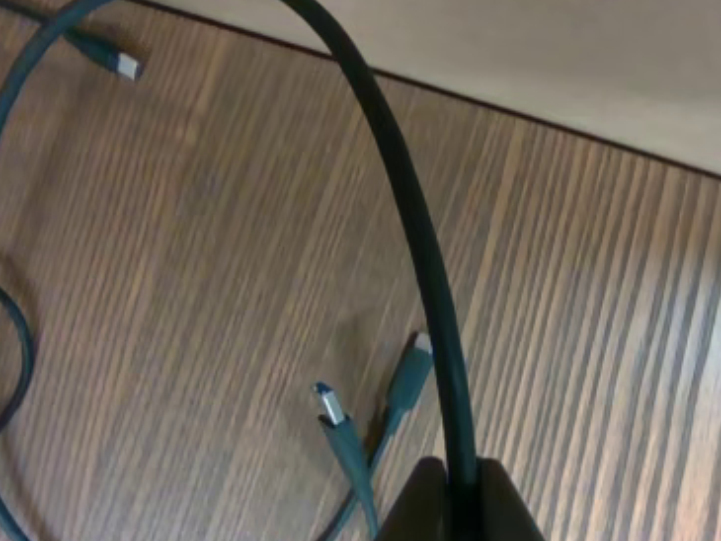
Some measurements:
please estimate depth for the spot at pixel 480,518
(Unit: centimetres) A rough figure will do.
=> Its depth is about 7 cm.
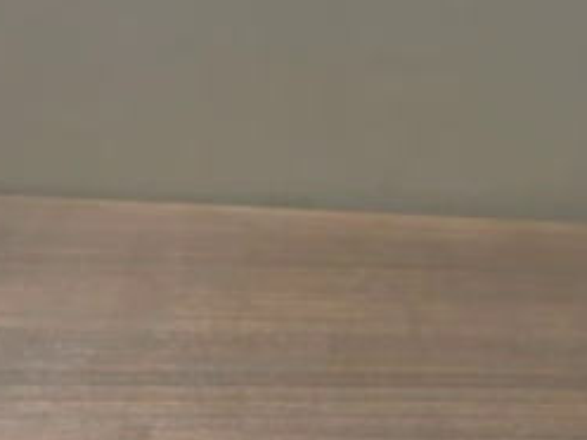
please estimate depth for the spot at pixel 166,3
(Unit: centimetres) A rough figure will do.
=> Its depth is about 59 cm.
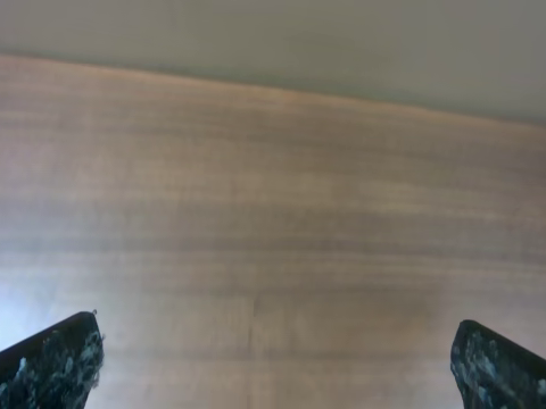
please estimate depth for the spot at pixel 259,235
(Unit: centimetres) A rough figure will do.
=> Its depth is about 36 cm.
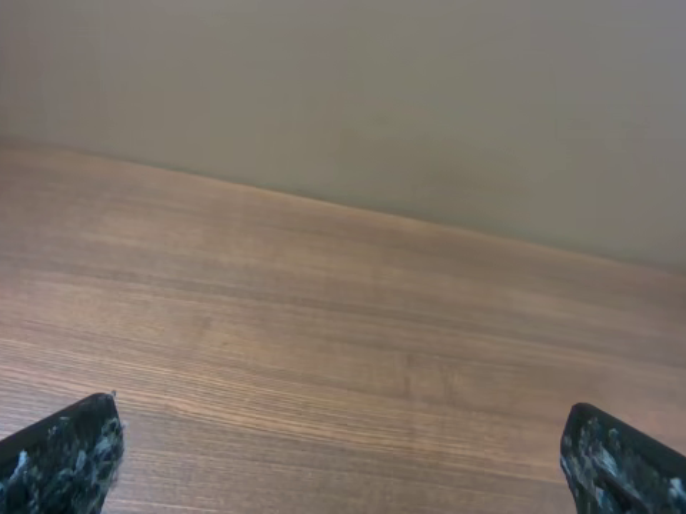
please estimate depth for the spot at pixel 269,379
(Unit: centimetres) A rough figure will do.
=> Its depth is about 33 cm.
